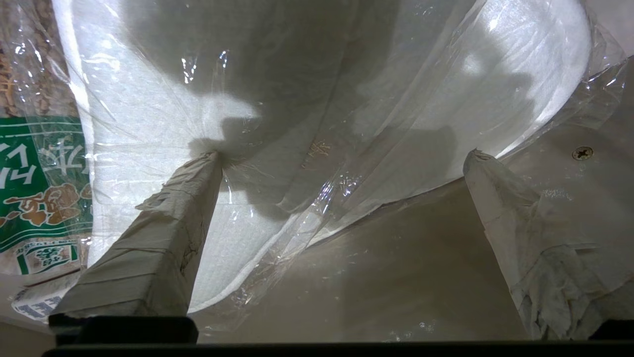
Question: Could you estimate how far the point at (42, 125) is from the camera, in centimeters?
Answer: The camera is 13.7 cm from the point at (42, 125).

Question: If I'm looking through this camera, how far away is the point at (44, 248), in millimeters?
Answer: Maybe 169 mm.

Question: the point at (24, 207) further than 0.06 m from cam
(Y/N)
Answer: Y

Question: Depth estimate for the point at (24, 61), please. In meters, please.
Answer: Maybe 0.121 m.

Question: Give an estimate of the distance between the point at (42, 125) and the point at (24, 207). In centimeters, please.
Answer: 4.6 cm or so.

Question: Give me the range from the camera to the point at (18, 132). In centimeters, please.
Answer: The depth is 13.6 cm.

